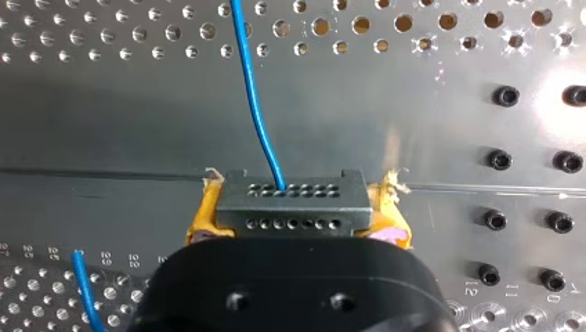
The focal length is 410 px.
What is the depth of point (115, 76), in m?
0.24
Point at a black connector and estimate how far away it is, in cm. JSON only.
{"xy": [489, 275], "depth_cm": 21.5}
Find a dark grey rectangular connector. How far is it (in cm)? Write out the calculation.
Position in the image: (322, 208)
Opposite edges: (219, 203), (368, 203)
Apparent span = 368 - 219 = 149 px
True span: about 4.2 cm
Depth = focal length * true span / apparent span = 410 * 4.2 / 149 = 11.6 cm
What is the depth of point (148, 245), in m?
0.26
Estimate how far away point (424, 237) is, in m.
0.22
